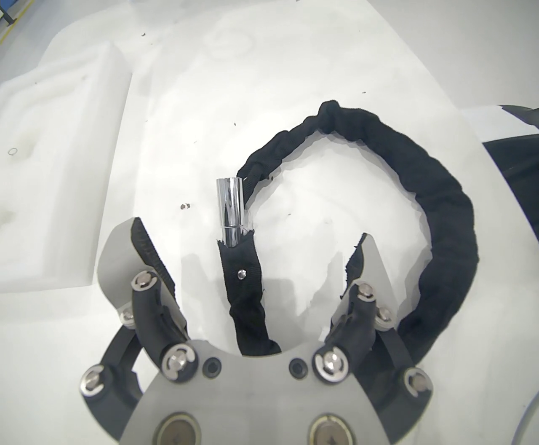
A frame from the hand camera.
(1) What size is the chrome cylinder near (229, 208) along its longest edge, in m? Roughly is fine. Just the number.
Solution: 0.05
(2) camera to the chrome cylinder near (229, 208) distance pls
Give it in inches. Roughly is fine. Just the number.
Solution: 6
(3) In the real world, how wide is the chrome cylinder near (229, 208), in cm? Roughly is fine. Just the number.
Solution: 2
